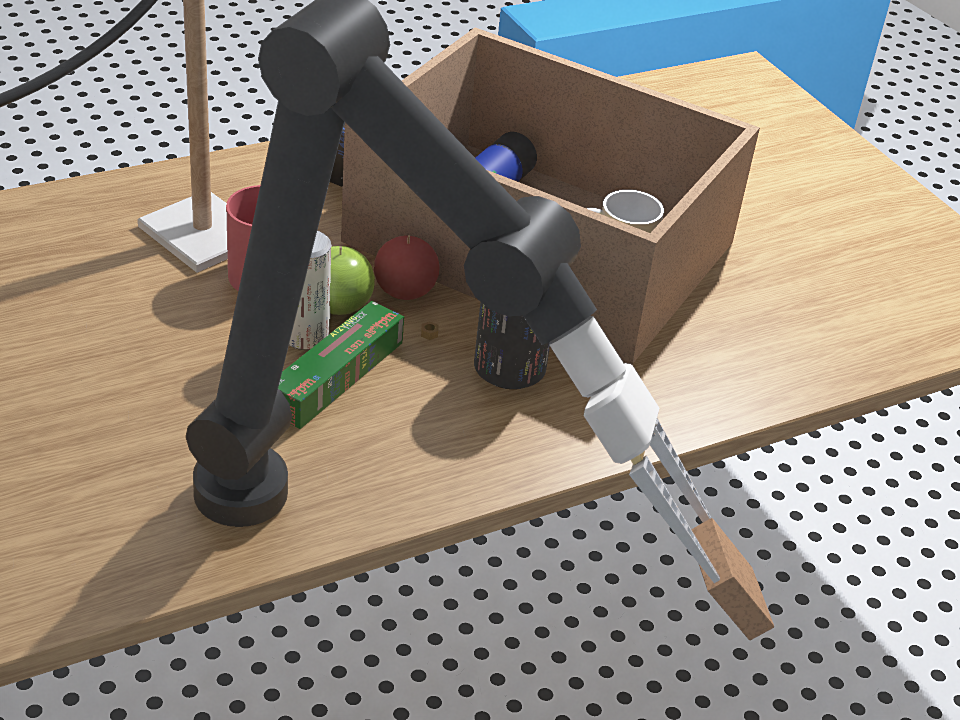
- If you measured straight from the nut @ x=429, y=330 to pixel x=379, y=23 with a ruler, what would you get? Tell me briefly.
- That's roughly 0.62 meters.
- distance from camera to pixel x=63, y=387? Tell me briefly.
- Estimated at 1.59 meters.
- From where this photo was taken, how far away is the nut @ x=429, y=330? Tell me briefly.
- About 1.72 meters from the camera.
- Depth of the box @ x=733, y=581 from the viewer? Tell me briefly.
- 1.20 meters or so.
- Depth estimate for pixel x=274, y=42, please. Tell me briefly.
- The camera is 1.10 meters from pixel x=274, y=42.
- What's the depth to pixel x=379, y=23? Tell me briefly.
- Maybe 1.14 meters.
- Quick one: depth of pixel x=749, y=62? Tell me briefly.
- About 2.29 meters.
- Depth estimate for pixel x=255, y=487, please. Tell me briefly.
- 1.45 meters.
